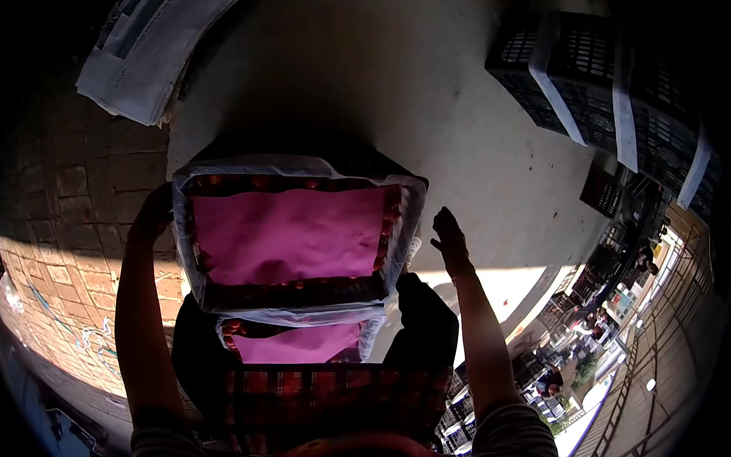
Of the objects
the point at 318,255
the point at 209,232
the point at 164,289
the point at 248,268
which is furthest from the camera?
the point at 164,289

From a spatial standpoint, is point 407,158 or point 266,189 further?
point 407,158

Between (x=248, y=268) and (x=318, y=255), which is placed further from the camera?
(x=318, y=255)

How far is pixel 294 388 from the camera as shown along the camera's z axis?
36.8cm

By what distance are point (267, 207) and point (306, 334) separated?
1.202 ft

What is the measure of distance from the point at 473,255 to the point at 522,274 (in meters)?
0.69

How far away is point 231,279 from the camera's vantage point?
0.47m

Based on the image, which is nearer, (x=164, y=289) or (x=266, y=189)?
(x=266, y=189)

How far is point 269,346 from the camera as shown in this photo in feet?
1.90

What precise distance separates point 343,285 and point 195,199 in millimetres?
419

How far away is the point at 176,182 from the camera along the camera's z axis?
0.31 metres

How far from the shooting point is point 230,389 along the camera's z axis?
32.9cm

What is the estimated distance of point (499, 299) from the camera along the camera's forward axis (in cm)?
151.5

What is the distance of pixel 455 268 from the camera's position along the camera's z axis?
411 millimetres

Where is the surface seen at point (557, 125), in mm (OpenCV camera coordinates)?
(831, -456, 736)

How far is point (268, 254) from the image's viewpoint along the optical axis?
0.49 metres

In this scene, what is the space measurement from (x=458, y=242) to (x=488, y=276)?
3.506 feet

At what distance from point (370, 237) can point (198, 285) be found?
40.8 centimetres

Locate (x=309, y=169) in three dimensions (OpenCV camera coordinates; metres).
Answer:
(-0.093, -0.100, 0.393)

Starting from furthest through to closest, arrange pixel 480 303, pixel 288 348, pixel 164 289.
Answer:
pixel 164 289
pixel 288 348
pixel 480 303

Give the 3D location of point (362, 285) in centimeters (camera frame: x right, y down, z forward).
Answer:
(-0.7, 15.5, 65.2)

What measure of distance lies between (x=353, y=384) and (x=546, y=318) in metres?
2.91

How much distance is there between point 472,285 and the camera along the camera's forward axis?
37.3 centimetres
